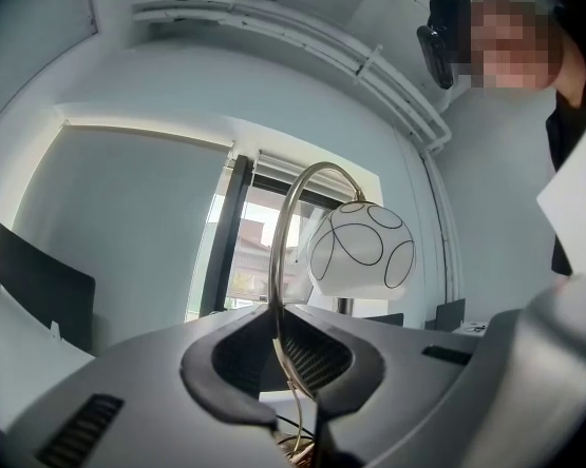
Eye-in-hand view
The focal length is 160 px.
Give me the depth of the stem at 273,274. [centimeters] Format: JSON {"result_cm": 10.5}
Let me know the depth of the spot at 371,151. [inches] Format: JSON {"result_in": 37.4}
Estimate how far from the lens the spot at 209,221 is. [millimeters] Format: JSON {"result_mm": 601}
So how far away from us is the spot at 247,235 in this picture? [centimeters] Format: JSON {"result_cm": 81.7}
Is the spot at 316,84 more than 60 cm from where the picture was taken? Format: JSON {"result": true}
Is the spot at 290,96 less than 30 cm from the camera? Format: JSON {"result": false}
